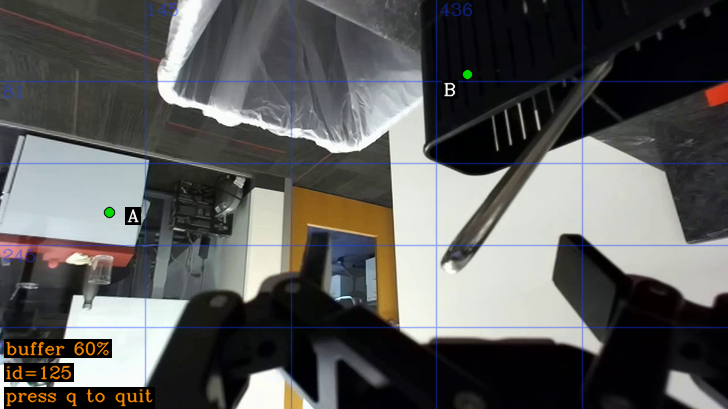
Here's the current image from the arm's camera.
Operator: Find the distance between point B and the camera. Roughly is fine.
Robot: 9 in
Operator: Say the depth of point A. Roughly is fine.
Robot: 87 in
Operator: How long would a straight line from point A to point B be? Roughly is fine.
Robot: 96 in
